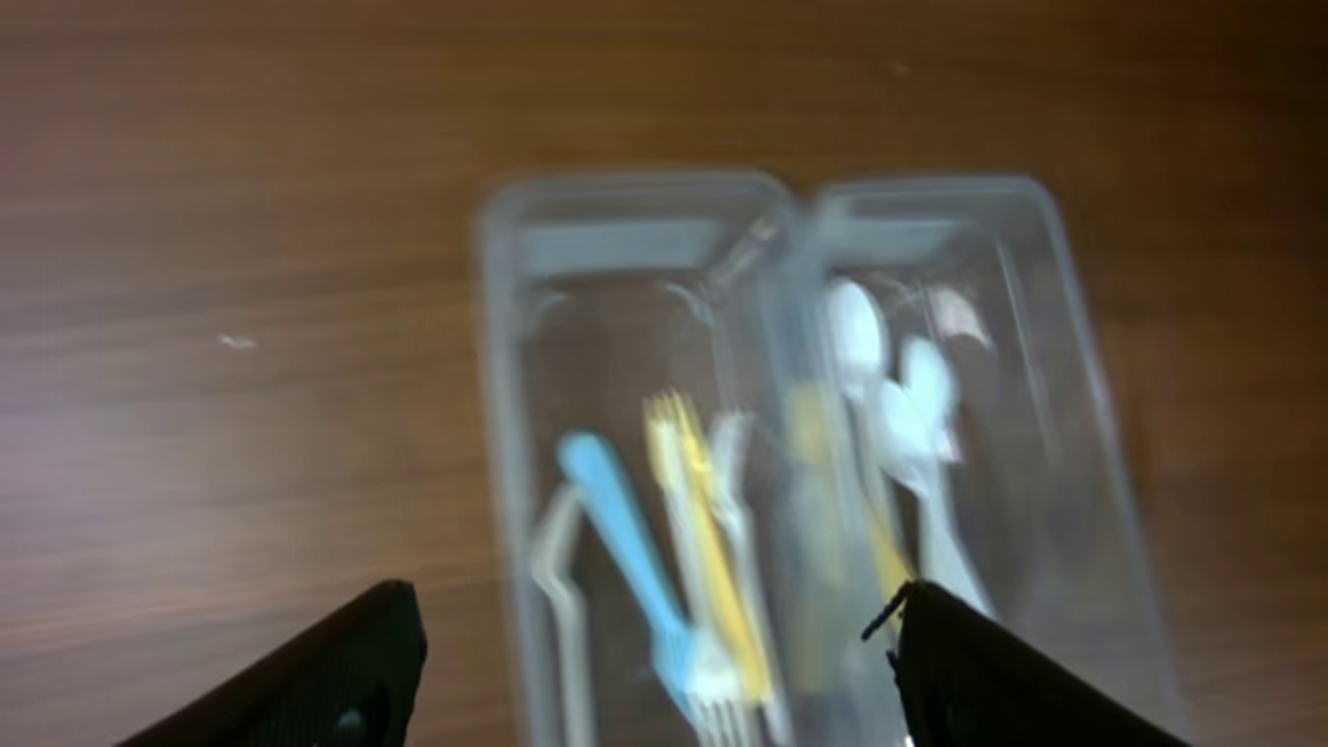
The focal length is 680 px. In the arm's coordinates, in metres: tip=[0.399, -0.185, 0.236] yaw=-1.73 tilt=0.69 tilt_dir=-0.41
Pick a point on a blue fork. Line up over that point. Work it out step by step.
Blue fork: at (588, 457)
Going straight down, the gripper lands at: (556, 544)
Gap right in the image ≈ 0.014 m
Gap up in the image ≈ 0.043 m
Image right, in the arm's axes = (cos(yaw), sin(yaw)) = (cos(-1.73), sin(-1.73)) = (-0.159, -0.987)
Image up, in the arm's axes = (-sin(yaw), cos(yaw)) = (0.987, -0.159)
Move = gap right · image right + gap up · image up = 0.014 · (-0.159, -0.987) + 0.043 · (0.987, -0.159) = (0.040, -0.021) m
Target = tip + move = (0.399, -0.185) + (0.040, -0.021) = (0.439, -0.206) m
Distance to move = √(0.040² + (-0.021)²) = 0.045 m
Lined up to begin with (within 0.02 m)? 0.045 ≥ 0.02, so no
